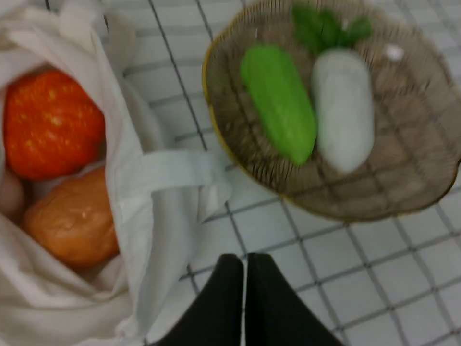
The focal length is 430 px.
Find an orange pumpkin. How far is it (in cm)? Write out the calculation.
Pixel: (54, 121)
Endpoints: (44, 71), (61, 176)
Apparent span = sqrt((61 - 44)^2 + (176 - 71)^2) = 106 px
Real span ≈ 7.5 cm
Depth = focal length * real span / apparent span = 430 * 7.5 / 106 = 30.4 cm
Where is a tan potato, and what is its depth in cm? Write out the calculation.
Pixel: (67, 221)
Endpoints: (58, 185), (89, 268)
Apparent span = sqrt((89 - 58)^2 + (268 - 185)^2) = 89 px
Real span ≈ 5.9 cm
Depth = focal length * real span / apparent span = 430 * 5.9 / 89 = 28.5 cm
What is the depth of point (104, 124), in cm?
28.8
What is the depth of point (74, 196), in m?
0.284
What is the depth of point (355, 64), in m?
0.384
